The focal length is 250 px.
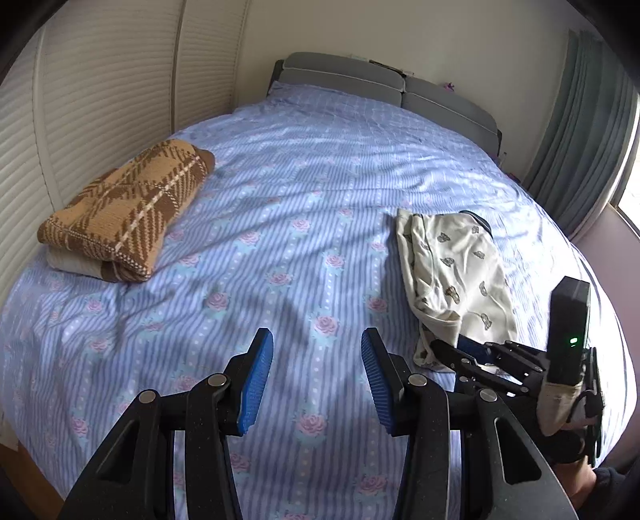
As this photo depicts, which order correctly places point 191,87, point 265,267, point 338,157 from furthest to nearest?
point 191,87 → point 338,157 → point 265,267

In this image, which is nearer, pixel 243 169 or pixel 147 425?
pixel 147 425

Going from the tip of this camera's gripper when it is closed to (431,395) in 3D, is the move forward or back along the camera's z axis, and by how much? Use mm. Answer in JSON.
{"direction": "back", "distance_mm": 64}

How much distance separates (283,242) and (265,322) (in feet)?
0.346

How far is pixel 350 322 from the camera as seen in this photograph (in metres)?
0.229

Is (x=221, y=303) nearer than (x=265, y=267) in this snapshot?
Yes

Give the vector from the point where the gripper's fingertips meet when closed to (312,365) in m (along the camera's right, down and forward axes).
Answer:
(-0.004, 0.043, 0.064)

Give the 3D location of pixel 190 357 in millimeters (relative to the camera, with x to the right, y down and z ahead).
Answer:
(-105, 71, 176)

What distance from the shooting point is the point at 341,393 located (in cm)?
18.2

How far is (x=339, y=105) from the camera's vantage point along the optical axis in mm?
1123

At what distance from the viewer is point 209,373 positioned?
0.561 ft

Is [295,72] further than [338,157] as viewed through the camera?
Yes

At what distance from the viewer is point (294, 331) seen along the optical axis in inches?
8.32

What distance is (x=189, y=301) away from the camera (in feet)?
0.694

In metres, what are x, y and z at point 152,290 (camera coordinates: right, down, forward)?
(-0.167, 0.018, 0.208)

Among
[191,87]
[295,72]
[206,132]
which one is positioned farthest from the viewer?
[295,72]

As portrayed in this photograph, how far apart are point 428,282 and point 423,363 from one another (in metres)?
0.094

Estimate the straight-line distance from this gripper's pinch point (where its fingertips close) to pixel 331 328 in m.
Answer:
0.093

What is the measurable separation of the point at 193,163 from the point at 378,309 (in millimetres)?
312

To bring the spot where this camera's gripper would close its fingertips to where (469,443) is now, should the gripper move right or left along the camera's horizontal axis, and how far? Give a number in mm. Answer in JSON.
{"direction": "right", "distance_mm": 49}

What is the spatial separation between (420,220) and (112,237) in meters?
0.386

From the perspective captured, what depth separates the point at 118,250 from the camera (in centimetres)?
17.8

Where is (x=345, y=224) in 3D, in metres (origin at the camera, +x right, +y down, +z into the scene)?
(0.038, -0.063, 0.322)

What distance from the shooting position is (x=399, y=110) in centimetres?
121.2

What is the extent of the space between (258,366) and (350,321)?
5.92 inches

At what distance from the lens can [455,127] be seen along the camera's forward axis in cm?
137.5

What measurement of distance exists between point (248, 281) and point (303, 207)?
145 mm
